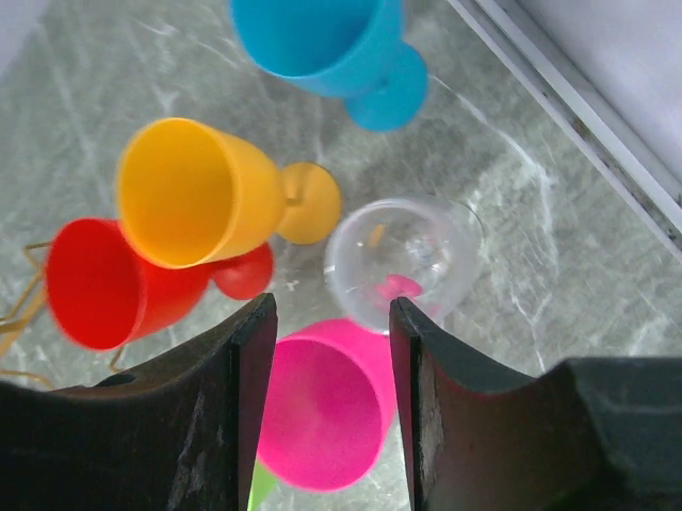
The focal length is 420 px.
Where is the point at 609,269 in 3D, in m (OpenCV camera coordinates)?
(0.194, 0.013, 0.310)

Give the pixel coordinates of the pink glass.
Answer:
[320,411]

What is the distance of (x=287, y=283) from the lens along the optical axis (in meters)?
0.398

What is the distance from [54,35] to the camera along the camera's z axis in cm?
46.7

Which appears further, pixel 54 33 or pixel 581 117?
pixel 54 33

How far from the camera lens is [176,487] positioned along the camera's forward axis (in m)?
0.067

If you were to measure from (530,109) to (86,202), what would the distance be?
468 mm

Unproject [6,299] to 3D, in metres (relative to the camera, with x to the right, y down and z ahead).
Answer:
(-0.441, 0.061, 0.534)

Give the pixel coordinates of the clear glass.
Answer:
(410,250)

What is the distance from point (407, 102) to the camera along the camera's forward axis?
13.59 inches

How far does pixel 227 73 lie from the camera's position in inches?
15.76

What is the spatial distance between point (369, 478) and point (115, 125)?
1.468ft

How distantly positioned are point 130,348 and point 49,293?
22.4 centimetres

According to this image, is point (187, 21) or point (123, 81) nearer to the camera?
point (187, 21)

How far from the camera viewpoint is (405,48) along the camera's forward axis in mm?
339

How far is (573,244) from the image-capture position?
31.6 cm

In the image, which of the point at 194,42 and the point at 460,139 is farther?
the point at 194,42

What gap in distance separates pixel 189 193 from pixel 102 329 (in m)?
0.110

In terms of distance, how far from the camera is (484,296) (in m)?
0.341
